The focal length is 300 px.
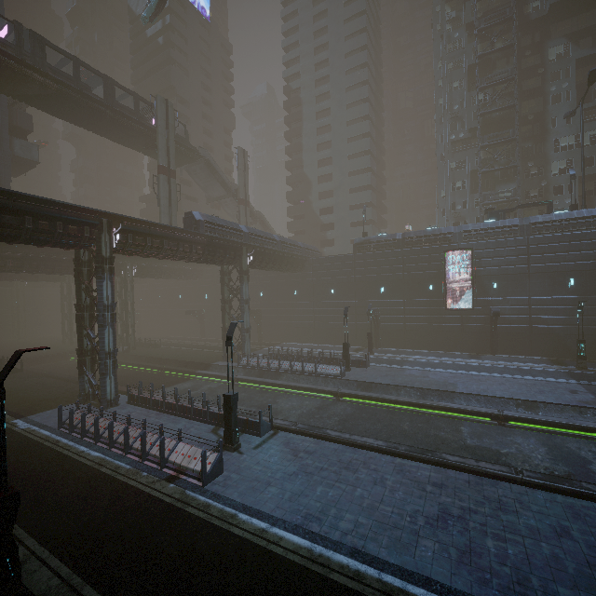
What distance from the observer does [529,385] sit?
20.9 meters

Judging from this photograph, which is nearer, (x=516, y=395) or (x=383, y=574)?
(x=383, y=574)

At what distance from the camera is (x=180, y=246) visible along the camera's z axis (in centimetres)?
2319

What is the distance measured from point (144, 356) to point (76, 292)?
61.3 feet

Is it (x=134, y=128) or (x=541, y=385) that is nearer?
(x=541, y=385)

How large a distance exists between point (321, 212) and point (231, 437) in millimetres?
48942

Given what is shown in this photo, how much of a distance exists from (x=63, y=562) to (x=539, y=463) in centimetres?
1786

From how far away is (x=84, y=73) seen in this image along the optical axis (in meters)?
43.9

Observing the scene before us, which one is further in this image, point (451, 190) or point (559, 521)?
point (451, 190)

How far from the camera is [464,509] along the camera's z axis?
9180 mm

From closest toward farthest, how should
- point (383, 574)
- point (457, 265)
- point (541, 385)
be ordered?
1. point (383, 574)
2. point (541, 385)
3. point (457, 265)

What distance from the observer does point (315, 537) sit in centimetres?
830

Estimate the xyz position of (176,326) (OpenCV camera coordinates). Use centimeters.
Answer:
(-2261, 528, 5544)

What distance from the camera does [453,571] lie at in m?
7.18

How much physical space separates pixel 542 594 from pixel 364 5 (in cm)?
7247

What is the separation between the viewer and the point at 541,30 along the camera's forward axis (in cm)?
3984

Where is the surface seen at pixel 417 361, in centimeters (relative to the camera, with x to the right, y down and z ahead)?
(1164, 620, 2898)

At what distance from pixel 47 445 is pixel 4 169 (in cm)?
3509

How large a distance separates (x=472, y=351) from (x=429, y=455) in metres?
23.5

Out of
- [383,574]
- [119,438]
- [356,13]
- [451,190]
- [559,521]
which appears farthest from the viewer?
[356,13]

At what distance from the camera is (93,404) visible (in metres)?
19.7

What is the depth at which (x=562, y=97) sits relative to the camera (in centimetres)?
3894

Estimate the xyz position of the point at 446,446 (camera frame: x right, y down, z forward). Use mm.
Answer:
(7512, 7512, 15070)
